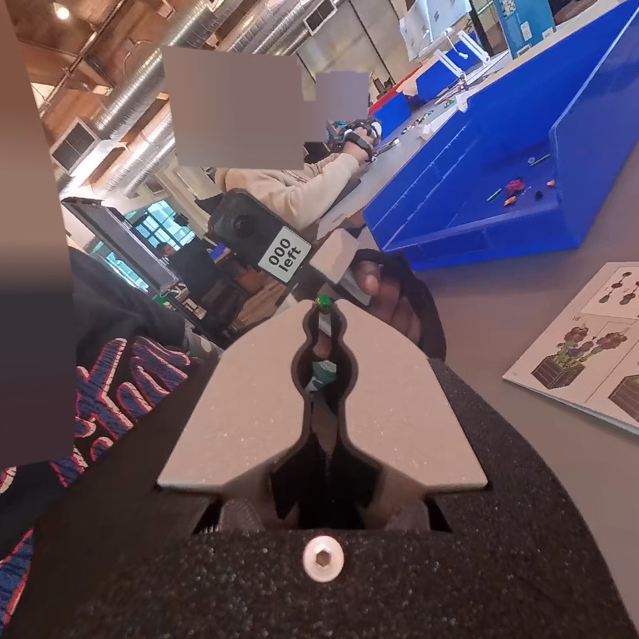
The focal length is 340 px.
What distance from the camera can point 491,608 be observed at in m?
0.04

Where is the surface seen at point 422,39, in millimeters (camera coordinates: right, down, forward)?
(339, -919, 1115)

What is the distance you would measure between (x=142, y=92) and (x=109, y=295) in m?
4.99

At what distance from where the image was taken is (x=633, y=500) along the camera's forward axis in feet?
0.46

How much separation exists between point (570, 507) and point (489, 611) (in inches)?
1.10

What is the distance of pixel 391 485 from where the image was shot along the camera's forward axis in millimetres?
65

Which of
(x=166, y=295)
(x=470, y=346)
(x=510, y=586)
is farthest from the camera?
(x=166, y=295)

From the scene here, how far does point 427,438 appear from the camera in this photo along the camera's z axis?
72 millimetres

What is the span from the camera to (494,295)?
0.979ft

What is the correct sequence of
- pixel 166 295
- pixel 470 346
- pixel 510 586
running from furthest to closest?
pixel 166 295 → pixel 470 346 → pixel 510 586

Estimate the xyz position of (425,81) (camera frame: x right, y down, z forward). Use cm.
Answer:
(44.0, -98.2, 139.9)

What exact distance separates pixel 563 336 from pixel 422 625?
0.763 ft

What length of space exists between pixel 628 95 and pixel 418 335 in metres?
0.31

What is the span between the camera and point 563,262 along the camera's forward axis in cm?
27.2

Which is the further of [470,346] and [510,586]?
[470,346]

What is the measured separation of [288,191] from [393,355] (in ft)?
3.09

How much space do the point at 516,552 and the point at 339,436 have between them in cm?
3.6

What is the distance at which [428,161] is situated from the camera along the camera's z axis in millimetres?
456

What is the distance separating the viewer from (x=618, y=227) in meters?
0.26

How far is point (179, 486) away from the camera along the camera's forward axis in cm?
6.4

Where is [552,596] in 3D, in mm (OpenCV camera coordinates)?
(34, 41, 48)
